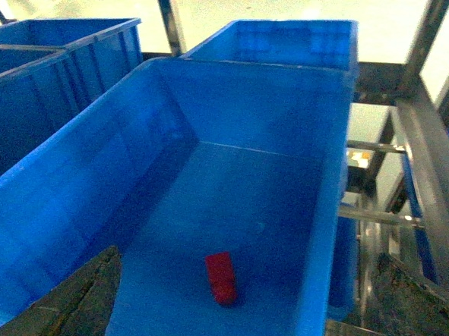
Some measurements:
Are the gripper fingertips closer than 0.2m to the red block? -> Nope
Are the gripper fingertips closer than 0.1m to the blue box? -> Nope
